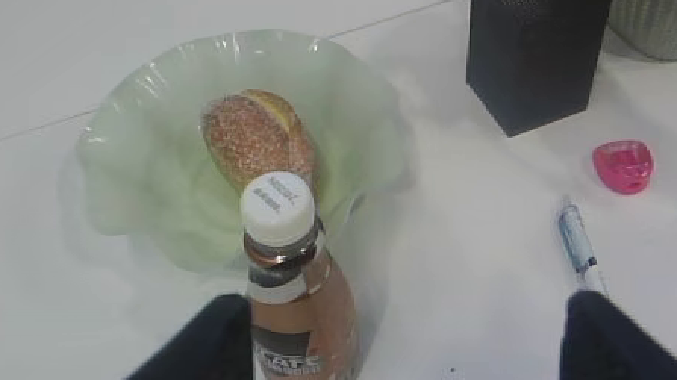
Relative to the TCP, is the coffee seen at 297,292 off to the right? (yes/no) No.
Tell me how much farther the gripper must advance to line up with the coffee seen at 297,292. Around 206 millimetres forward.
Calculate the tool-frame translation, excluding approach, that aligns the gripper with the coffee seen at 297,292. You'd move 50 millimetres left and 119 millimetres down.
